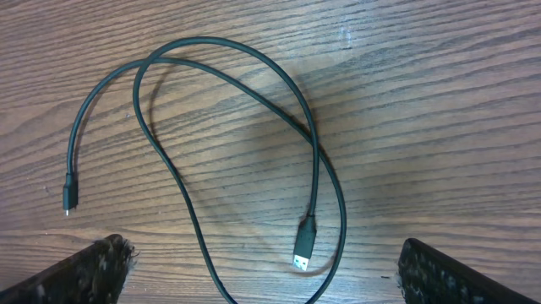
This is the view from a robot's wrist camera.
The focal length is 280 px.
Query: Find the depth of the small plug at column 307, row 231. Measure in millimeters. Answer in JSON.
Result: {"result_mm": 212}
Query: Left of the end effector or right of it, where's the small plug at column 307, row 231? Answer in JSON.
Result: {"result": "right"}
